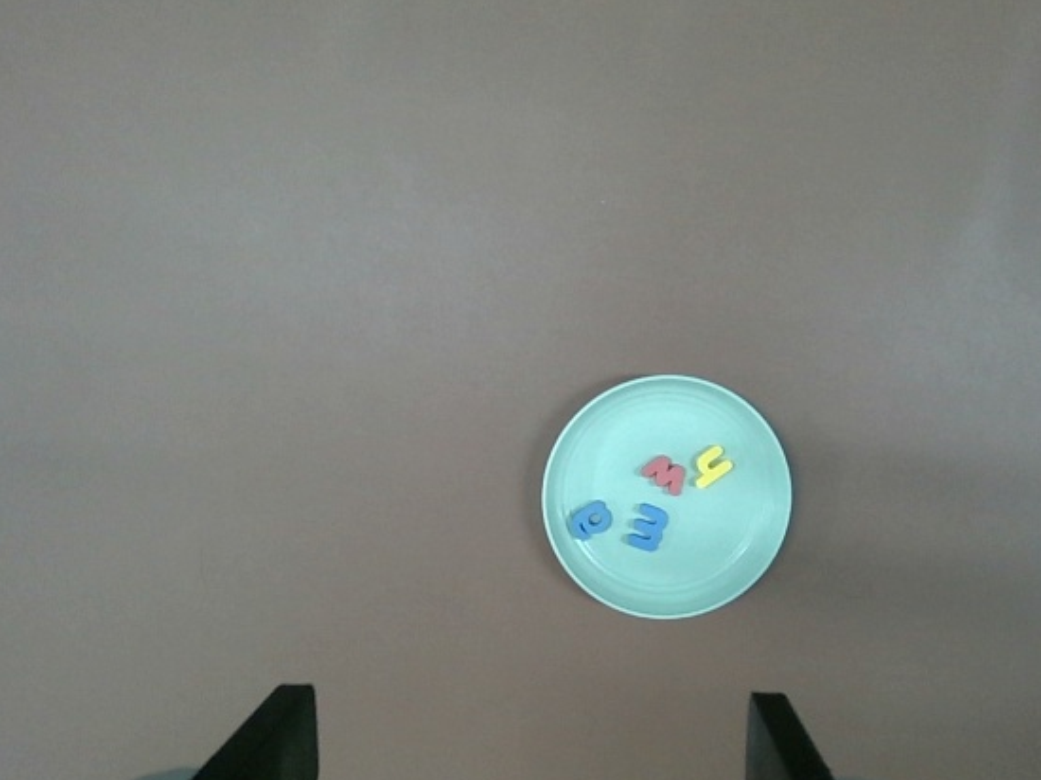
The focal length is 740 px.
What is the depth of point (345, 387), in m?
0.605
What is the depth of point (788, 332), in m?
0.594
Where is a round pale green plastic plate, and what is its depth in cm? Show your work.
Pixel: (722, 536)
Edge pixels: (542, 496), (790, 496)
Apparent span = 790 - 542 = 248 px
Real span ≈ 19.9 cm
Distance = focal length × real span / apparent span = 740 × 19.9 / 248 = 59.4 cm
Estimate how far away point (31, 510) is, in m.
0.624
